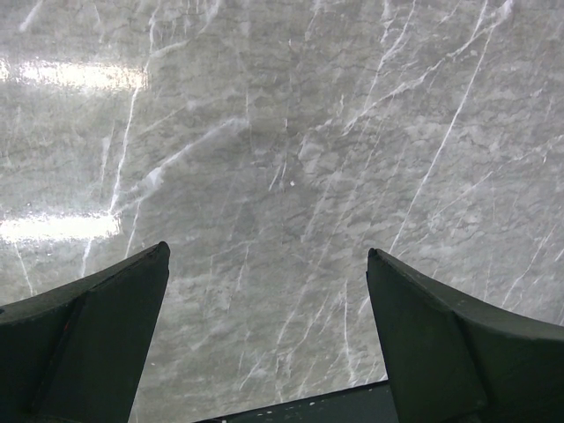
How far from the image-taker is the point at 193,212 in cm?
30.3

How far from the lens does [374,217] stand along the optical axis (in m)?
0.363

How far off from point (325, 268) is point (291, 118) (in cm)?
15.6

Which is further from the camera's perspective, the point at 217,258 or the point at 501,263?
the point at 501,263

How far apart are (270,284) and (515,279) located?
34.8cm

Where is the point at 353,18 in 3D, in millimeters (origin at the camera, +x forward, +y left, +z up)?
(301, -64, 171)

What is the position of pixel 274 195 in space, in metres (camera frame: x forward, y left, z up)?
(0.322, 0.006, 0.017)

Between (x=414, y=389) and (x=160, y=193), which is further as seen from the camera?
(x=160, y=193)

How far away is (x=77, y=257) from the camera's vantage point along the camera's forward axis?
28.3cm

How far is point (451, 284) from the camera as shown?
1.399ft

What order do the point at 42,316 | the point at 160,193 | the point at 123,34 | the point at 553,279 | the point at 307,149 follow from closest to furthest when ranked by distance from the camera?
the point at 42,316, the point at 123,34, the point at 160,193, the point at 307,149, the point at 553,279

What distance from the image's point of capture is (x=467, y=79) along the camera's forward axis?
35.4 cm

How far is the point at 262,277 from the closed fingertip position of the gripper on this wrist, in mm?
197

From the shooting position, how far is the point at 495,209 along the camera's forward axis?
0.416 meters

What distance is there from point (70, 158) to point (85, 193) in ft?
0.095

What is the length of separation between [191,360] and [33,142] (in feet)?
0.781

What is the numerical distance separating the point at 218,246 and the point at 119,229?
0.086 metres

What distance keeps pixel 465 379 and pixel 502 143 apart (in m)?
0.404

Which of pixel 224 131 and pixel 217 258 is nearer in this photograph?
pixel 224 131

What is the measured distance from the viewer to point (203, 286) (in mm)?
324

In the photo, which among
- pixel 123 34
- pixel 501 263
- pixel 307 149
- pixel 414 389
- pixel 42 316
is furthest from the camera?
pixel 501 263

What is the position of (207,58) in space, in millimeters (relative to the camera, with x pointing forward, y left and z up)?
(273, 58, 124)

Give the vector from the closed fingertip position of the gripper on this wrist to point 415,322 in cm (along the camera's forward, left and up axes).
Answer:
(-5.3, -4.4, -1.3)

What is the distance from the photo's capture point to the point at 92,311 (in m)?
0.091

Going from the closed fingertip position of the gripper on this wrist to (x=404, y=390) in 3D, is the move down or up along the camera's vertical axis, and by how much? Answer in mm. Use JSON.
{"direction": "down", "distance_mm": 37}

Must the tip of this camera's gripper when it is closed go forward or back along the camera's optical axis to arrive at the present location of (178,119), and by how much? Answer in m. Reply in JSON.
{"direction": "forward", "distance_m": 0.129}

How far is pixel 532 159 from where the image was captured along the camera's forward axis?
41.3 centimetres
